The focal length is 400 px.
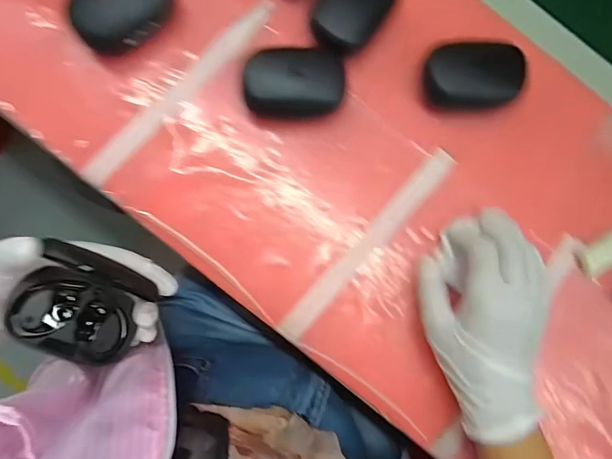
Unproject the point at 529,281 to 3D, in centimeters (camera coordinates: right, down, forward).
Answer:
(16.6, 3.9, 29.7)

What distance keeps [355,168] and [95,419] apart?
255 millimetres

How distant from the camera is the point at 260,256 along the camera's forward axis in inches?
13.04

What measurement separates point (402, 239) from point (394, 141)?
3.28 inches

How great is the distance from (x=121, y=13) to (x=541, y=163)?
1.225 ft

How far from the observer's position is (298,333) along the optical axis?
0.330m

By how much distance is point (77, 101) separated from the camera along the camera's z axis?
1.112ft

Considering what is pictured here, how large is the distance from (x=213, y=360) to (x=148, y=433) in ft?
0.550

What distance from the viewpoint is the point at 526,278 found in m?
0.297

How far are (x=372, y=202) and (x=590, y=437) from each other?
0.274 meters

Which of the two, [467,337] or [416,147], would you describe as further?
[416,147]

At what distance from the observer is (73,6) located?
0.314 metres

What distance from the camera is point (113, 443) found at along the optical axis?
8.21 inches

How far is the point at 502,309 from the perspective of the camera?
28.9cm

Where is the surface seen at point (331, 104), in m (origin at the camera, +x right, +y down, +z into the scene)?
(0.021, -0.102, 0.327)

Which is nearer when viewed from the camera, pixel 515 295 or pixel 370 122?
pixel 515 295

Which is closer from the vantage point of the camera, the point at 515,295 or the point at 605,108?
the point at 515,295

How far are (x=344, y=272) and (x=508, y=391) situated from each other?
0.146 metres

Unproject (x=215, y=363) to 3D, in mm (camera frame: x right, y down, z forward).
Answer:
(-87, 130, 384)

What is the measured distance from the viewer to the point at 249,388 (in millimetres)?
369

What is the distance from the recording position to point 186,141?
33.6cm
